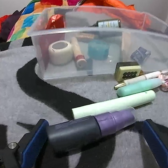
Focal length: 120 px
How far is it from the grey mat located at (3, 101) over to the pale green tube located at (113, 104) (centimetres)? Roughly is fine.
around 14 cm
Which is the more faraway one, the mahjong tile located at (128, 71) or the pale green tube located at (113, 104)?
the mahjong tile
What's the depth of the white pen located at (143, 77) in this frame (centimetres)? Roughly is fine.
around 17 cm
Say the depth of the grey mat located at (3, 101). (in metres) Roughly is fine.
around 0.13 m
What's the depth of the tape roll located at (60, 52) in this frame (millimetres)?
around 137 mm
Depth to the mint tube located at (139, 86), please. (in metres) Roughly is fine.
around 0.15 m
